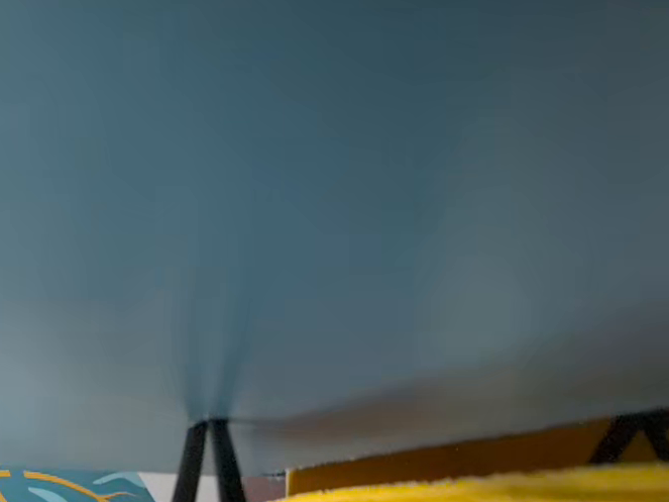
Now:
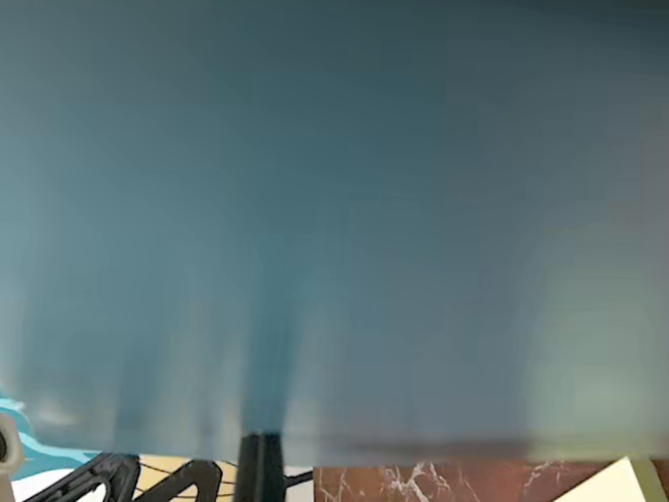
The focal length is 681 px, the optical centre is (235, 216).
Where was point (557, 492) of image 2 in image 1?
out of view
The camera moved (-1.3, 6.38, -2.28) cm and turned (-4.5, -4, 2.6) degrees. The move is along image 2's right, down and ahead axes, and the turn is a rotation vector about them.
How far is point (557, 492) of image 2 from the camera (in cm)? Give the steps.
Match in image 1: out of view, so can't triangulate
Depth by eye ≈ 32.5 cm
